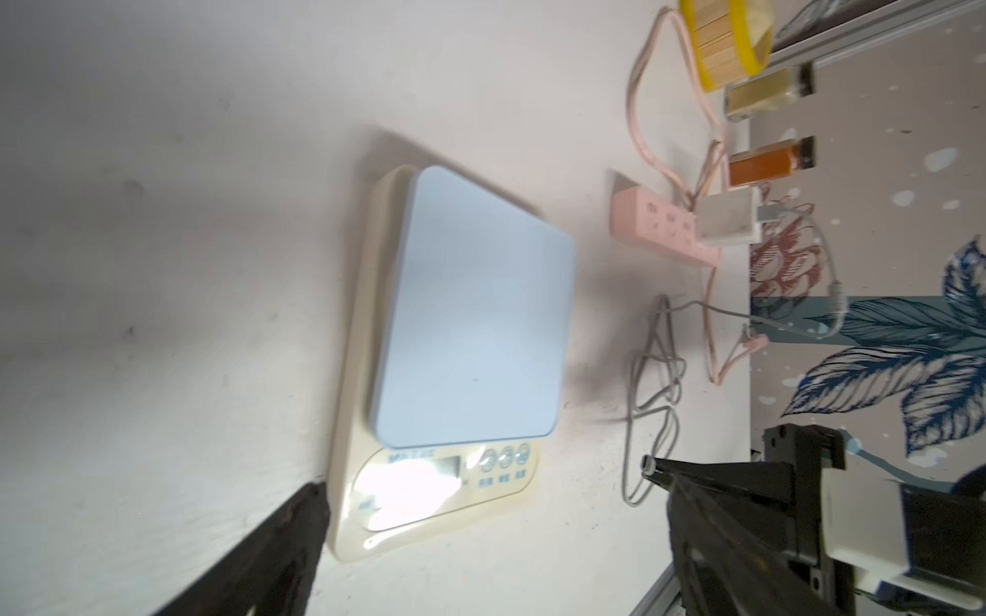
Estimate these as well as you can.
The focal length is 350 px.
With respect to the fingers, the scale seen at (450, 396) is located on the left.
To be level with the pink power strip seen at (652, 223), the gripper must still advance 265 mm.
You point straight at the pink power strip seen at (652, 223) after moving 155 mm right and 0 mm up.
